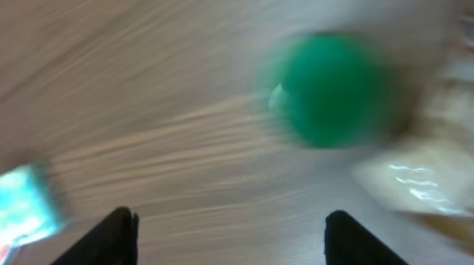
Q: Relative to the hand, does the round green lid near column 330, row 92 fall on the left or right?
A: Right
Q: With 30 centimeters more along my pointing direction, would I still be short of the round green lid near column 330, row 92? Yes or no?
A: No
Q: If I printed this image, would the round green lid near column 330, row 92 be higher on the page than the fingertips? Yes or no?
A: Yes
